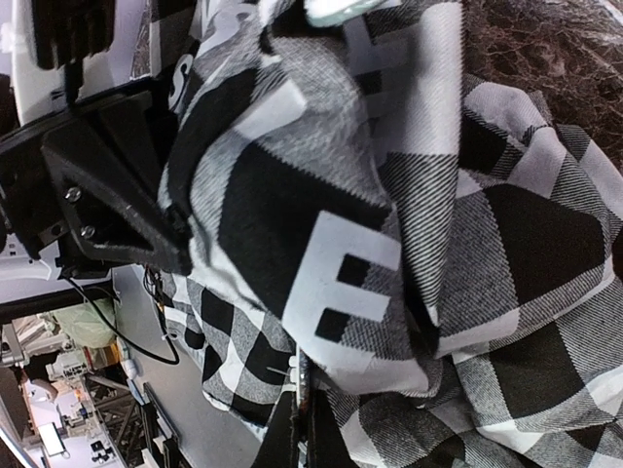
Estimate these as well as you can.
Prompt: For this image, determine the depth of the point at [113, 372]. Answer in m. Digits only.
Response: 3.098

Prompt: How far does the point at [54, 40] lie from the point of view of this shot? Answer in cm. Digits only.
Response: 8.2

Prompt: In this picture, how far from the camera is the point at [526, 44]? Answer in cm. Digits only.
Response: 12.2

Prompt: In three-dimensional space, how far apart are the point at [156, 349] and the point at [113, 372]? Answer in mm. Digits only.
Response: 3415

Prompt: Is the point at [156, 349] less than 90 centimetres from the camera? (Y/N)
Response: Y

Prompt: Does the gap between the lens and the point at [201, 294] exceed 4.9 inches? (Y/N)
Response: Y

